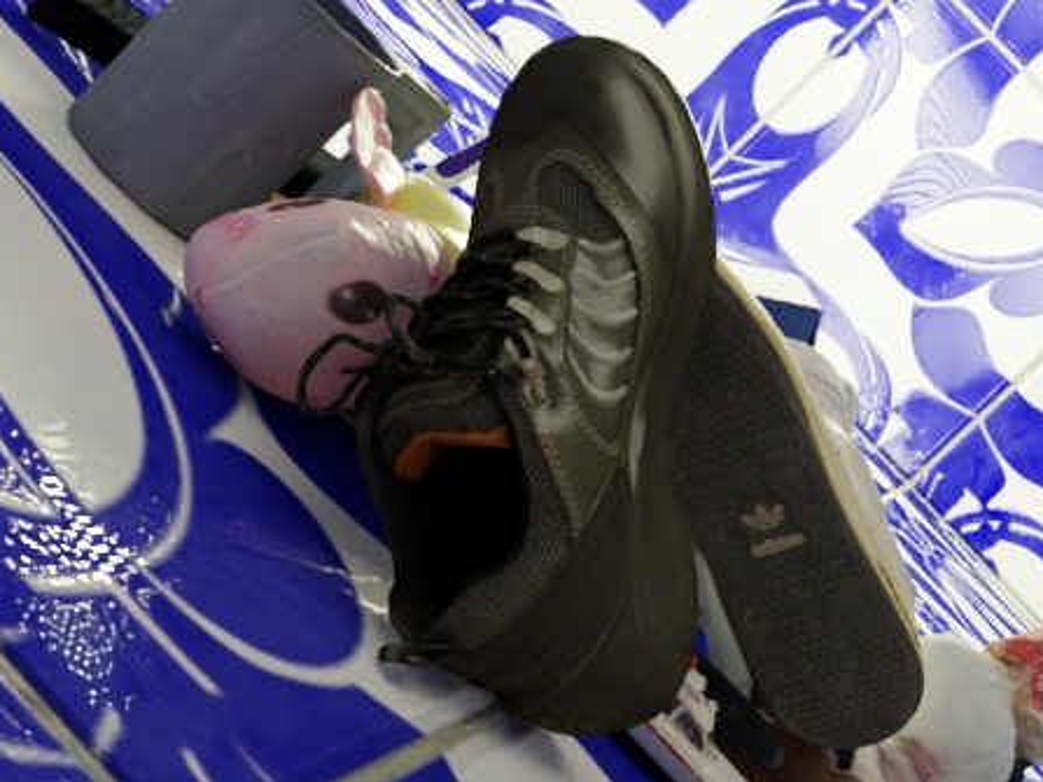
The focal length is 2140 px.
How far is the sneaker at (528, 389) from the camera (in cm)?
68.9
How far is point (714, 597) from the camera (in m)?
0.946
